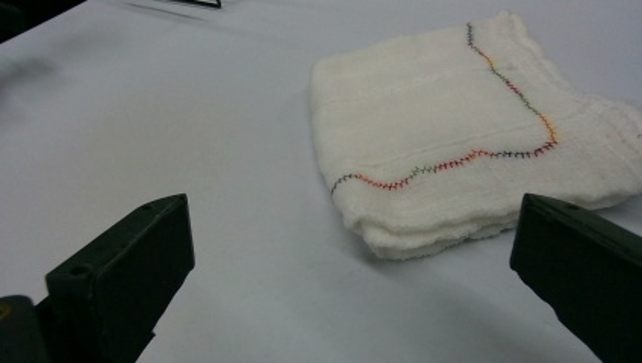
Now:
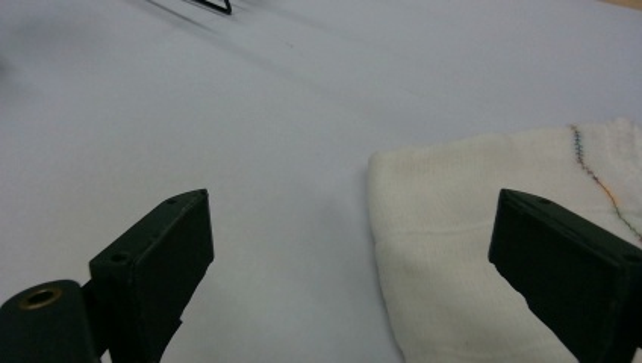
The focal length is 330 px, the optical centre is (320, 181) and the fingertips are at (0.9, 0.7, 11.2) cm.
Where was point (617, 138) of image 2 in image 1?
[499, 24]
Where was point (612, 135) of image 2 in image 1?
[496, 23]
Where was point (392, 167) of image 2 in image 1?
[324, 68]
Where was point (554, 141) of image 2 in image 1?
[452, 34]
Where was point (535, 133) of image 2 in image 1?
[437, 32]
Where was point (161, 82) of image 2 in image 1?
[166, 58]
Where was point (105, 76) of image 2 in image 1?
[124, 60]
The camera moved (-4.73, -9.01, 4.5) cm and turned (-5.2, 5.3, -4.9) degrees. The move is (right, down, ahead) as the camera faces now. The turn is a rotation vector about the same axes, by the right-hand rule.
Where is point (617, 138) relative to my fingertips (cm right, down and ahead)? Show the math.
Match in image 1: (499, 24)
Lens distortion: small
Without the rotation = (499, 24) rotated by (5.2, -5.3, 4.9) degrees = (482, 9)
Shift in x = 482 - 617 = -135 px
Pixels from centre = 482 - 320 = 162 px
Depth = (focal length × move right - pixels from centre × move ahead) / shift = (330 × (-4.73) - 162 × 4.5) / (-135) = (-1560.9 - 729) / (-135) = -2289.9 / (-135) = 17.0 cm
Right of the camera = (x - centre x) × depth / focal length = (617 - 320) × 17.0 / 330 = 15.3 cm
Down from the camera = (y - centre y) × depth / focal length = (138 - 181) × 17.0 / 330 = -2.2 cm
Offset = (right, down, depth) - fingertips = (15.3, -2.2, 17.0) - (0.9, 0.7, 11.2) = (14.4, -2.9, 5.8) cm
Between the fingers? no
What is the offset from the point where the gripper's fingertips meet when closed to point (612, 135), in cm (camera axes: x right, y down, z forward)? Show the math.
Match in image 1: (496, 23)
Lens distortion: small
Without the rotation = (496, 23) rotated by (5.2, -5.3, 4.9) degrees = (479, 8)
Shift in x = 479 - 612 = -133 px
Pixels from centre = 479 - 320 = 159 px
Depth = (focal length × move right - pixels from centre × move ahead) / shift = (330 × (-4.73) - 159 × 4.5) / (-133) = (-1560.9 - 715.5) / (-133) = -2276.4 / (-133) = 17.1 cm
Right of the camera ≈ 15.3 cm
Down from the camera ≈ -2.4 cm
Offset = (right, down, depth) - fingertips = (15.3, -2.4, 17.1) - (0.9, 0.7, 11.2) = (14.4, -3.1, 5.9) cm
Between the fingers? no
